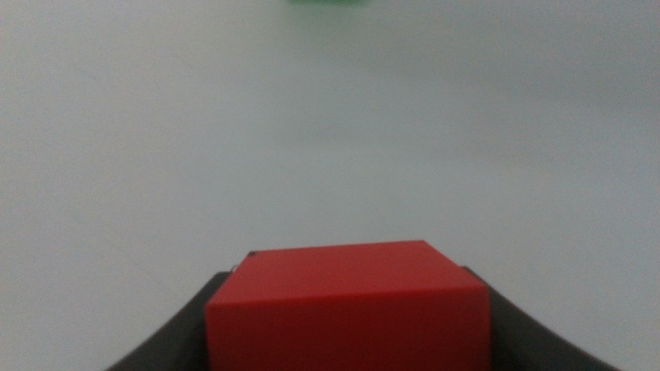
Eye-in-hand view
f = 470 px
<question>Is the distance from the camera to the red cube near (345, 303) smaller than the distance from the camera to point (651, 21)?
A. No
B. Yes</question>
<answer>B</answer>
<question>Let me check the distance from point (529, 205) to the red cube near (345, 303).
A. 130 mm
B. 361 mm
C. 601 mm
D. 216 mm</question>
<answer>D</answer>
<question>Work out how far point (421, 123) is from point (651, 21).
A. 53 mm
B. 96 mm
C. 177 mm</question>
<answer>C</answer>
